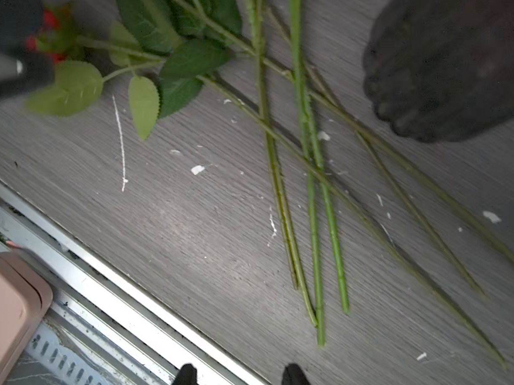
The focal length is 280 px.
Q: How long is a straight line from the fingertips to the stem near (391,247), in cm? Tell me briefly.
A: The gap is 17.2 centimeters.
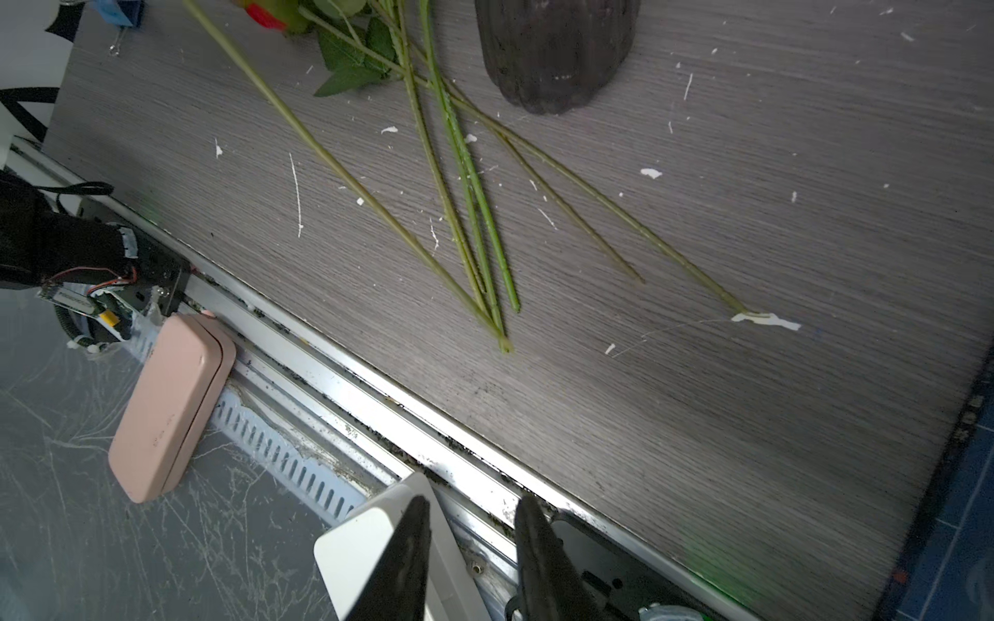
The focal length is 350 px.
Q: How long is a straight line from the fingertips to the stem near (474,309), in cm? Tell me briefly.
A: The gap is 18.2 centimeters.
